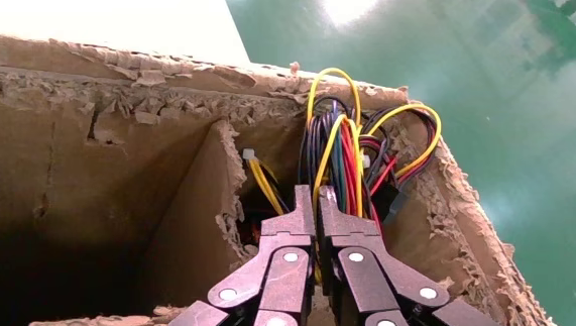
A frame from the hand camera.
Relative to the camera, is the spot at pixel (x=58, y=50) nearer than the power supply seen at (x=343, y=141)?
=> Yep.
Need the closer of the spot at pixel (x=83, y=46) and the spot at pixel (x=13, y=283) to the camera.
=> The spot at pixel (x=83, y=46).
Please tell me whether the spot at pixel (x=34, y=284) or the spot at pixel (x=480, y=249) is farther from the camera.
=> The spot at pixel (x=34, y=284).
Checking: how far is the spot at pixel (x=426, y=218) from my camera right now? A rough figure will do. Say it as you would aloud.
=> Two hundred six millimetres.
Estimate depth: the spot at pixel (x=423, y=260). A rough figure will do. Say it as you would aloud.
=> Two hundred five millimetres.
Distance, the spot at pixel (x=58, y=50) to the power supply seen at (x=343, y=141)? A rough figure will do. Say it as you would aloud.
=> One hundred two millimetres.
